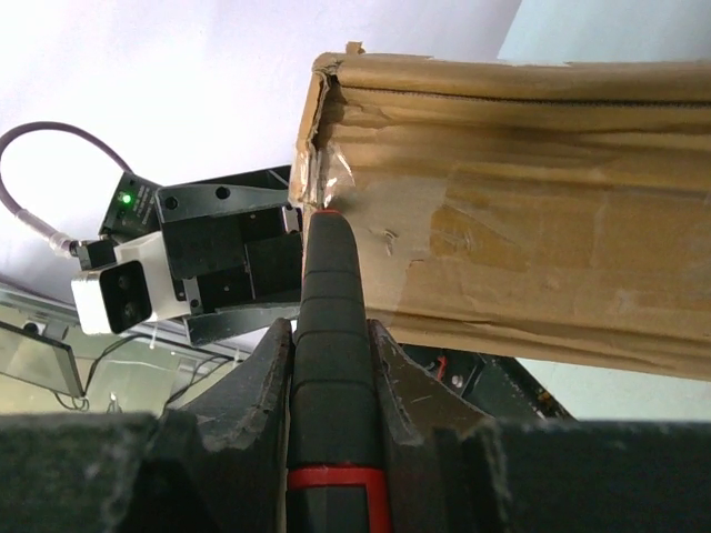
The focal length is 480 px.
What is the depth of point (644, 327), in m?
0.199
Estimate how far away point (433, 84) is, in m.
0.194
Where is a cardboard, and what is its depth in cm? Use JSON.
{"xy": [566, 197], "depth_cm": 19.6}
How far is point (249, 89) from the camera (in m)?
0.791
